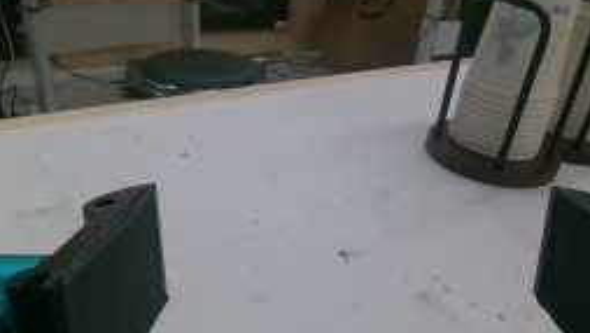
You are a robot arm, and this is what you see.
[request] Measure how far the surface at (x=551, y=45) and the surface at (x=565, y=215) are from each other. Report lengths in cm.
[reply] 30.2 cm
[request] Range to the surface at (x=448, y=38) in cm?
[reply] 269.0 cm
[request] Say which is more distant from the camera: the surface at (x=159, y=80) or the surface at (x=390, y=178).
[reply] The surface at (x=159, y=80)
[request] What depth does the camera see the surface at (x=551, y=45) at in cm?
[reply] 35.5 cm
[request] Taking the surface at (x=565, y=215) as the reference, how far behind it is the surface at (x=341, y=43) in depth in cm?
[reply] 278.5 cm
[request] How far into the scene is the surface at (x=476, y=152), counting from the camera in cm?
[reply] 39.6 cm
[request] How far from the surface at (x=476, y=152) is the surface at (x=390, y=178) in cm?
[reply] 7.8 cm
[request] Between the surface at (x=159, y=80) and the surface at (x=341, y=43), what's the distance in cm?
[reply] 183.0 cm
